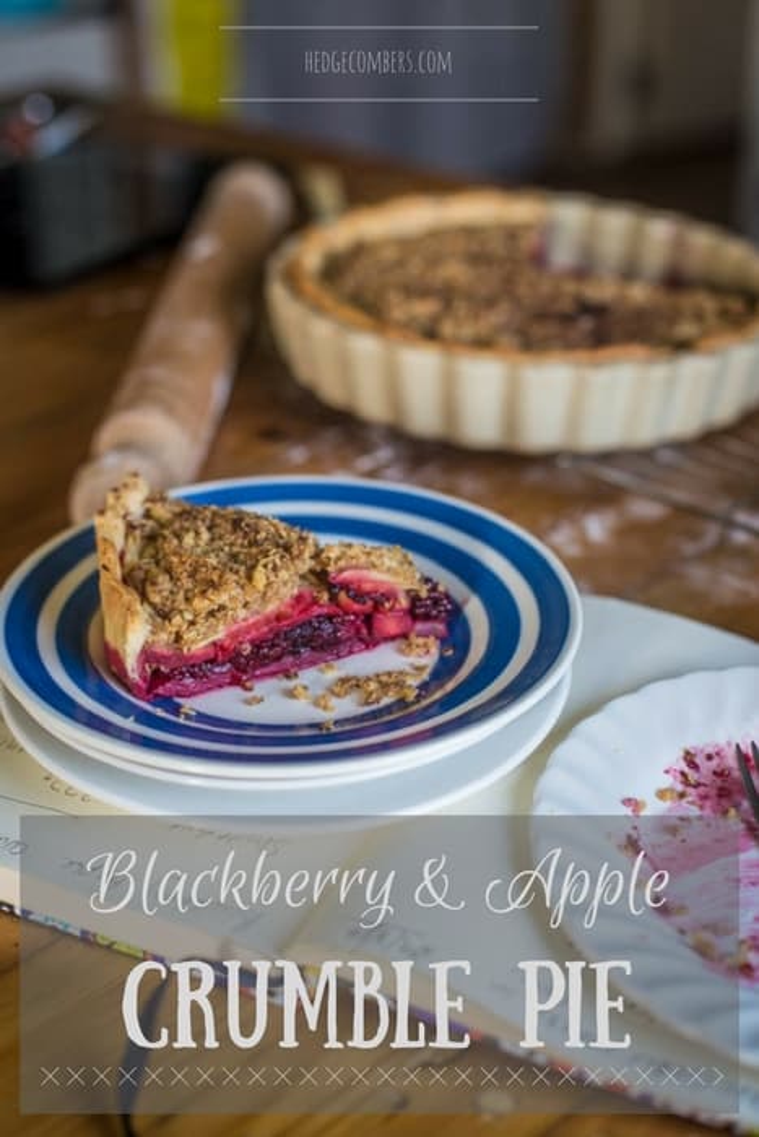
Input: Which one is more in the foreground, the blackberry and apple crumble pie @ x=242, y=595 or the rolling pin @ x=189, y=341? Tell me briefly.
Output: Going with the blackberry and apple crumble pie.
Input: From where this photo was taken, how far away is point x=728, y=954 in centimeters? Tell me briefly.
Output: 63.6 centimetres or so.
Input: What distance separates point x=156, y=603 from the camera in centimeters? Tell me briefly.
Output: 73.1 centimetres, roughly.
